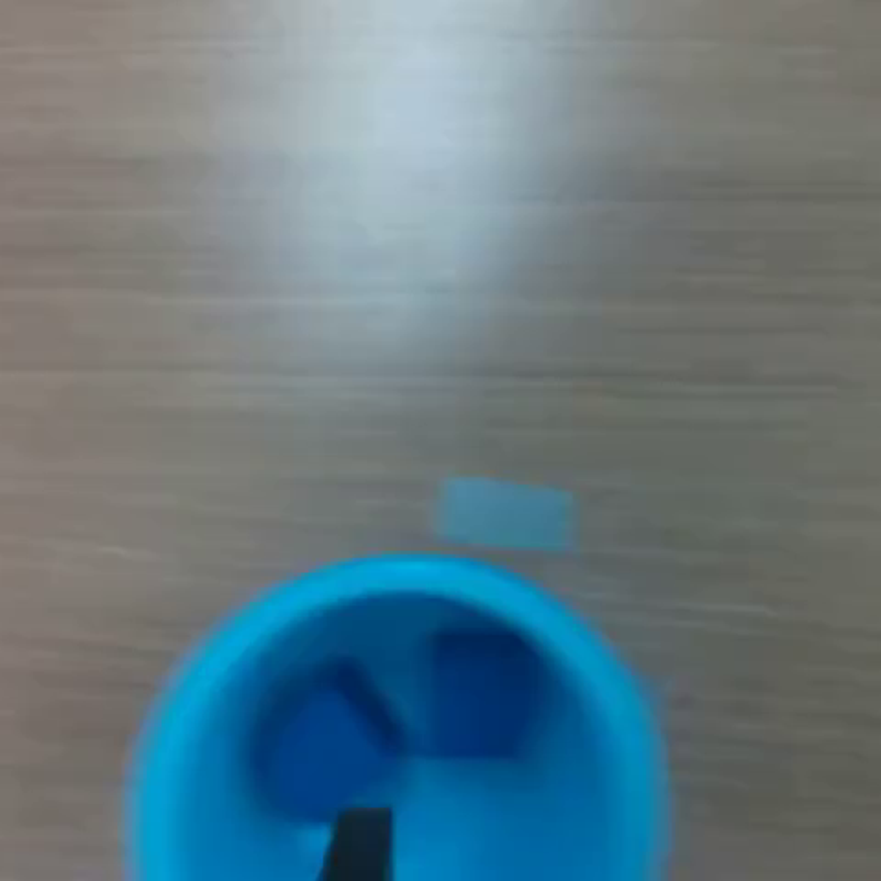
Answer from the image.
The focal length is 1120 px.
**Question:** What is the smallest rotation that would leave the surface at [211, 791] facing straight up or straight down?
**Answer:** 85 degrees.

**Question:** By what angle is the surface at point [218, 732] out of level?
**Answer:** 81 degrees.

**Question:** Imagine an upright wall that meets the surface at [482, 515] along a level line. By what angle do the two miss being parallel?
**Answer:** 90 degrees.

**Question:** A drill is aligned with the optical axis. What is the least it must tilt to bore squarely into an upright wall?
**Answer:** 84 degrees.

